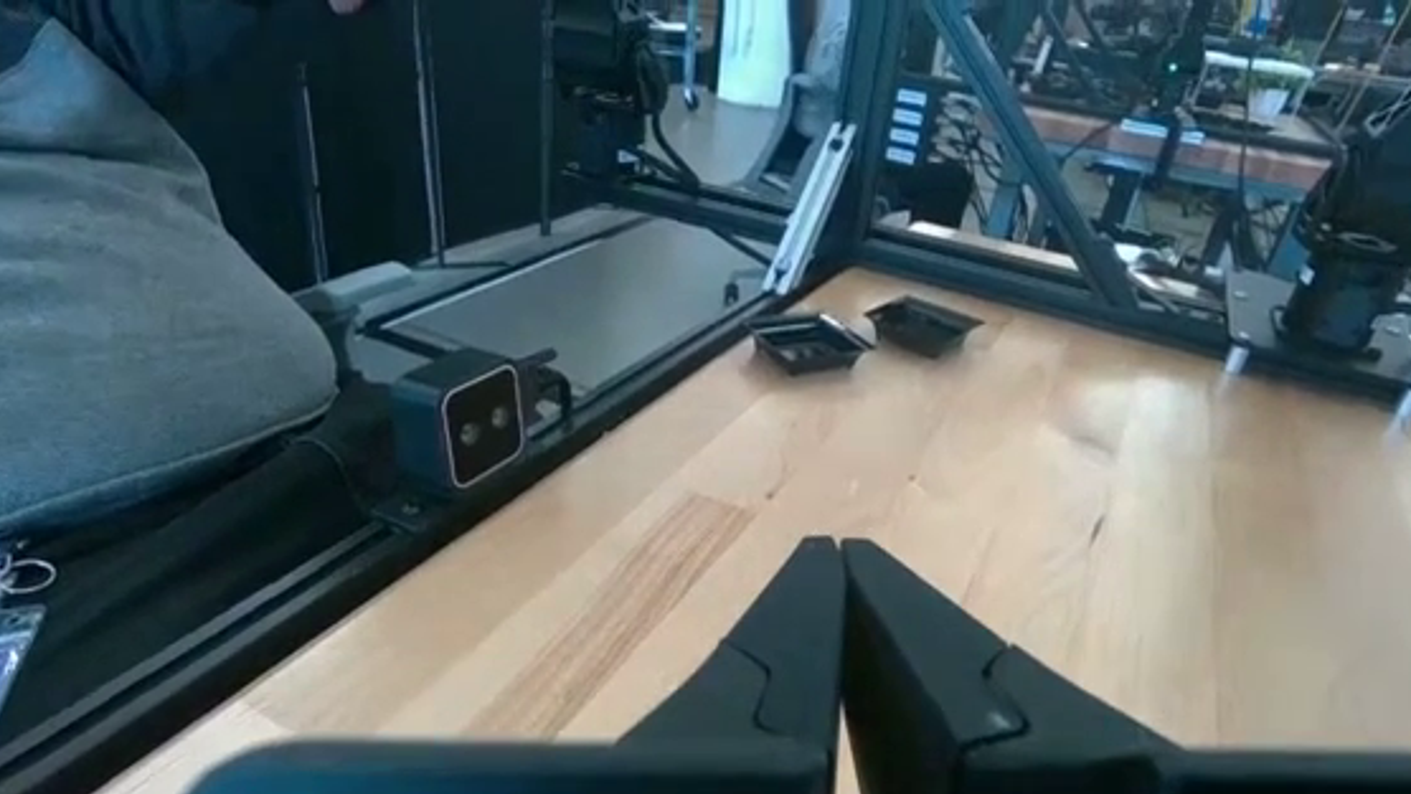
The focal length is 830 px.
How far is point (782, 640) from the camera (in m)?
0.076
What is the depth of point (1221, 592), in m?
0.349
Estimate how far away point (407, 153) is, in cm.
249.5
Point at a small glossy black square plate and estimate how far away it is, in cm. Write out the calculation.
Pixel: (925, 328)
Edges: (873, 309), (963, 342)
Apparent size = sqrt((963 - 873)^2 + (342 - 309)^2) = 96 px
True size: about 6.4 cm
Depth = focal length * true size / apparent size = 830 * 6.4 / 96 = 55.3 cm
